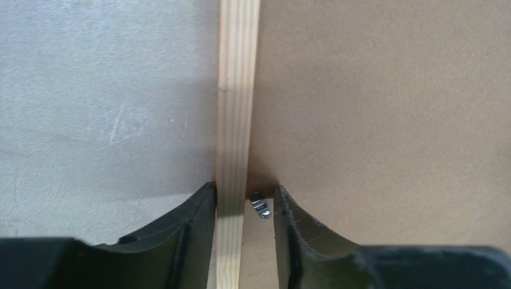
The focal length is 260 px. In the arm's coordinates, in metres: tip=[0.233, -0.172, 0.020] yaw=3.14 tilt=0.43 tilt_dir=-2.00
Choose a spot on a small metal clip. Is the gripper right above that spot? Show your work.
Small metal clip: pixel (260, 205)
Going straight down, the gripper lands at: (245, 189)
Offset right in the image ≈ 0.008 m
Offset up in the image ≈ -0.011 m
Image right, in the arm's axes = (cos(yaw), sin(yaw)) = (cos(3.14), sin(3.14)) = (-1.000, 0.002)
Image up, in the arm's axes = (-sin(yaw), cos(yaw)) = (-0.002, -1.000)
Move = offset right * image right + offset up * image up = 0.008 * (-1.000, 0.002) + (-0.011) * (-0.002, -1.000) = (-0.008, 0.011) m
Goal = tip + move = (0.233, -0.172) + (-0.008, 0.011) = (0.225, -0.161) m
Length of the move = sqrt((-0.008)^2 + 0.011^2) = 0.014 m
Lined up (within 0.02 m)? 0.014 < 0.02, so yes
